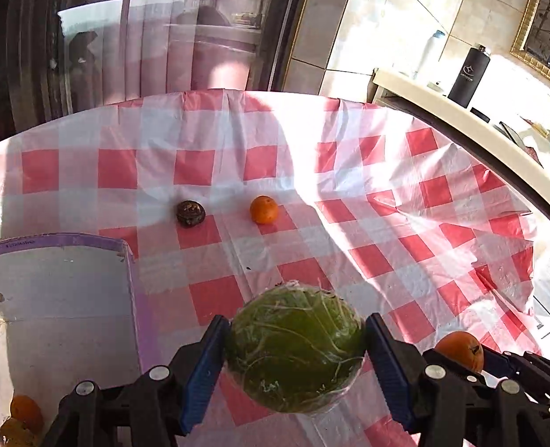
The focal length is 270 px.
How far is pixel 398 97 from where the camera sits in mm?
644

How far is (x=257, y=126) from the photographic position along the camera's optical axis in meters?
0.380

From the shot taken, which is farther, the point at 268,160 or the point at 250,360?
the point at 268,160

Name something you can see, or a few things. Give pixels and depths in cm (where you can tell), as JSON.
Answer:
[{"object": "black bottle", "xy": [472, 75], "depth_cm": 50.5}, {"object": "open purple box", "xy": [48, 243]}, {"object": "cream counter", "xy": [498, 137], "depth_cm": 46.0}, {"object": "yellowish fruit", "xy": [16, 445]}, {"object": "orange fruit", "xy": [26, 409]}]

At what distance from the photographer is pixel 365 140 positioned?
46.7cm

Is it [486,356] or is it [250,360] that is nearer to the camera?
[250,360]

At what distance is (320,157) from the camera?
17.93 inches

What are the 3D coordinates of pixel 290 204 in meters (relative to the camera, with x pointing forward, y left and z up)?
(0.442, -0.025, 0.031)

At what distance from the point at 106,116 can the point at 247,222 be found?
24.5cm

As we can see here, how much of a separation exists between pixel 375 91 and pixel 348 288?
2.006 ft

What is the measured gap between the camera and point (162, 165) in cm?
34.1

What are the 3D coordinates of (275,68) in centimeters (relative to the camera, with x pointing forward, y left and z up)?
(57.3, 0.5, 36.8)

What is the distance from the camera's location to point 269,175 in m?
0.439

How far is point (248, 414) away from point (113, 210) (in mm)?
299

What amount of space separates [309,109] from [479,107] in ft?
2.009

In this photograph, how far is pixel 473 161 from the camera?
1.291 ft

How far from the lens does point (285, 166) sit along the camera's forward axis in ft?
1.446
